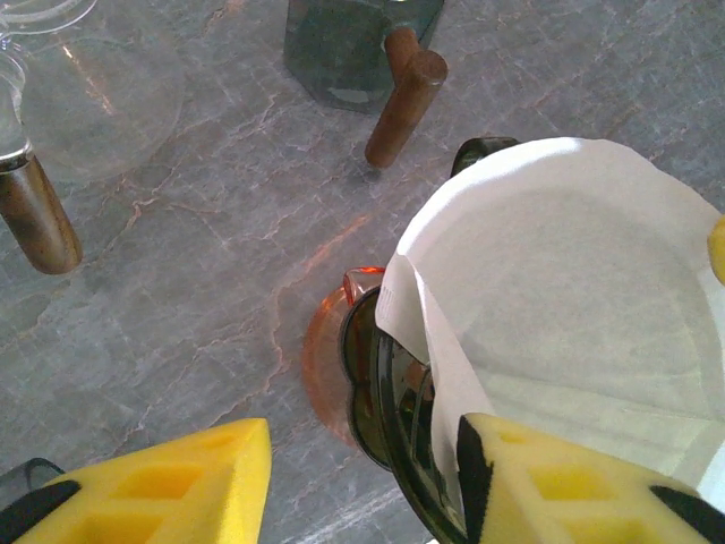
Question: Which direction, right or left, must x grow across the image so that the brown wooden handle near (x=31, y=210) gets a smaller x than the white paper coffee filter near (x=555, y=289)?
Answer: right

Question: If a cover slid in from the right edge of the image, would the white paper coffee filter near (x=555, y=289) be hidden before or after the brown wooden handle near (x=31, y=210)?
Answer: before

